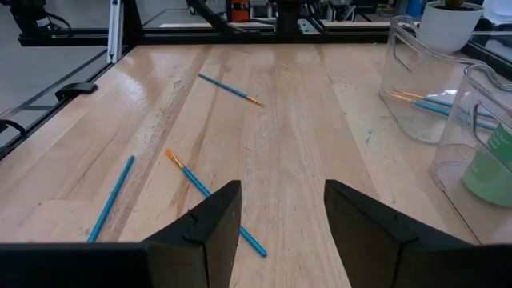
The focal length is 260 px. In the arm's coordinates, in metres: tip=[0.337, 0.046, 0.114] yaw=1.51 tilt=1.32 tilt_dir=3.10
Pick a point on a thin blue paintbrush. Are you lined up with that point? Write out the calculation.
Thin blue paintbrush: pixel (170, 154)
Where the gripper would land if it went straight down: below the picture
Gap right in the picture ~ -0.119 m
Gap up in the picture ~ 0.161 m
Picture right, in the arm's axes = (cos(yaw), sin(yaw)) = (cos(1.51), sin(1.51)) = (0.061, 0.998)
Picture up, in the arm's axes = (-sin(yaw), cos(yaw)) = (-0.998, 0.061)
Move = gap right * picture right + gap up * picture up = -0.119 * (0.061, 0.998) + 0.161 * (-0.998, 0.061) = (-0.168, -0.109) m
Goal = tip + move = (0.337, 0.046) + (-0.168, -0.109) = (0.169, -0.063) m
Distance to move = sqrt((-0.168)**2 + (-0.109)**2) = 0.200 m
Lined up (within 0.02 m)? 0.200 >= 0.02, so no
